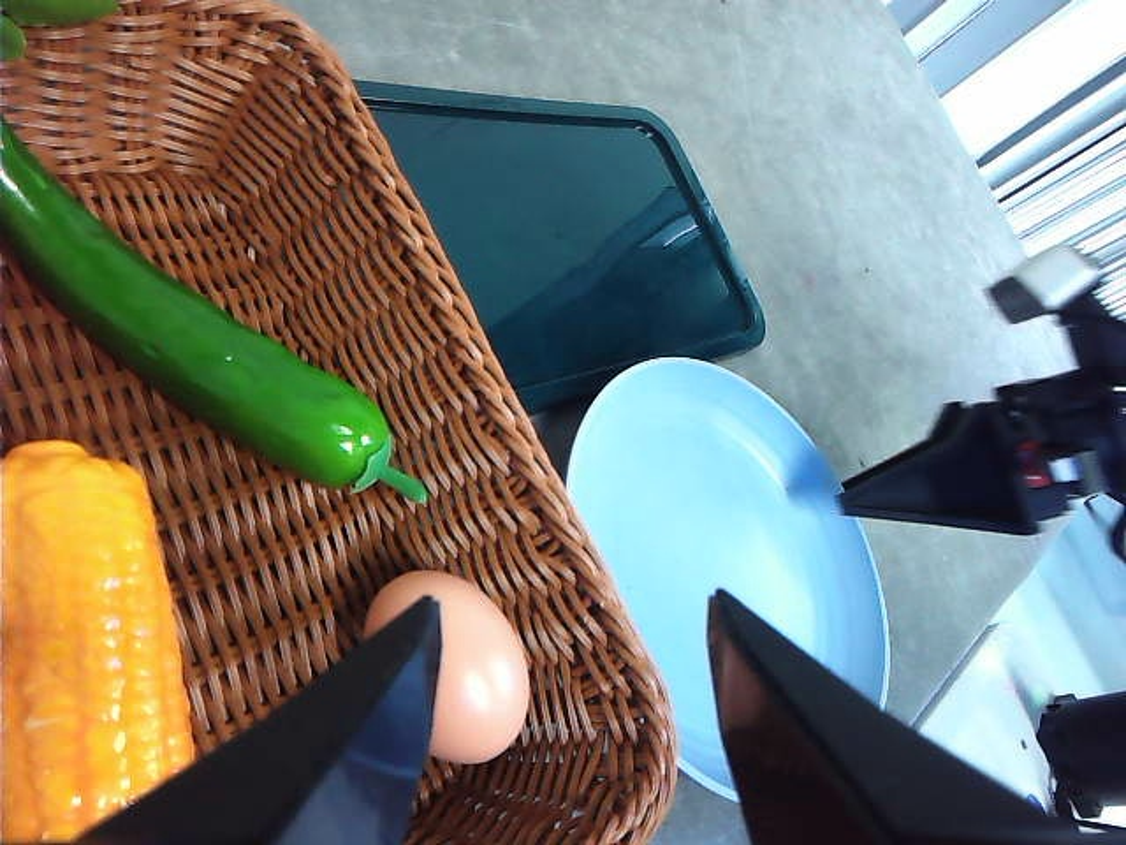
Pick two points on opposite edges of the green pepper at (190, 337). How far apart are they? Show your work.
True size ≈ 2.9 cm
Opposite edges: (155, 385), (215, 305)
Apparent size = sqrt((215 - 155)^2 + (385 - 305)^2) = 100 px
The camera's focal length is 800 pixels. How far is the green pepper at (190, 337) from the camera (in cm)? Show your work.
Depth = focal length * true size / apparent size = 800 * 2.9 / 100 = 23.2 cm
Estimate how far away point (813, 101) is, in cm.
69.5
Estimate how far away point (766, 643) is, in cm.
10.6
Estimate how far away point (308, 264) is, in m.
0.283
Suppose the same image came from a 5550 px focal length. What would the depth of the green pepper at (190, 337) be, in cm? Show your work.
Depth = focal length * true size / apparent size = 5550 * 2.9 / 100 = 160.9 cm
